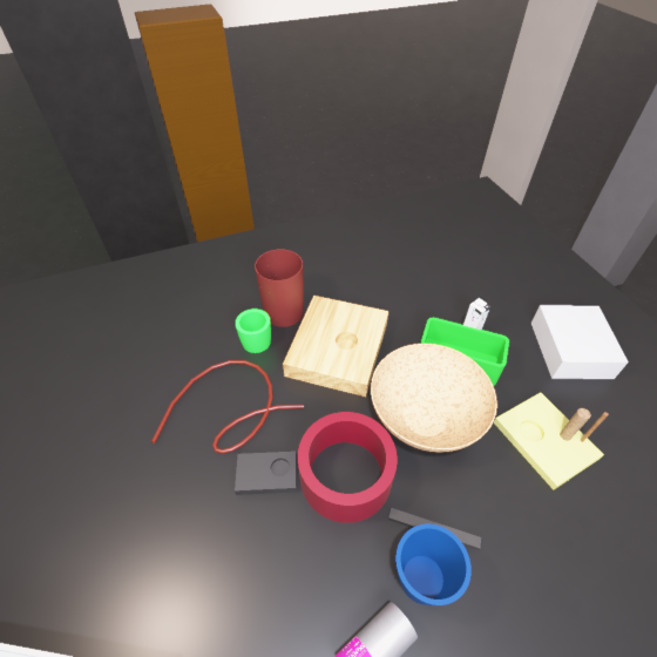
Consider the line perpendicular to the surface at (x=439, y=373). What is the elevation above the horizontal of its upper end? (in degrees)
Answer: 42 deg
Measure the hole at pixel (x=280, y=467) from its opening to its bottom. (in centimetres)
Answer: 0.5 cm
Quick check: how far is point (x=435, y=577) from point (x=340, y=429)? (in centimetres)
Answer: 16.2 cm
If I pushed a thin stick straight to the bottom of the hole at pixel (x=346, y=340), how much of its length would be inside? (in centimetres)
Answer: 1.6 cm
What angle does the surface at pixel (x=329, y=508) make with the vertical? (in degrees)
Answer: 0 deg
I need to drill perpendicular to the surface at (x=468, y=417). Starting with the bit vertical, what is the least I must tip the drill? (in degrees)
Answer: 46 deg
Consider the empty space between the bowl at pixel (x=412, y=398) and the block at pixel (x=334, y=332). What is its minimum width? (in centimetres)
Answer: 1.6 cm
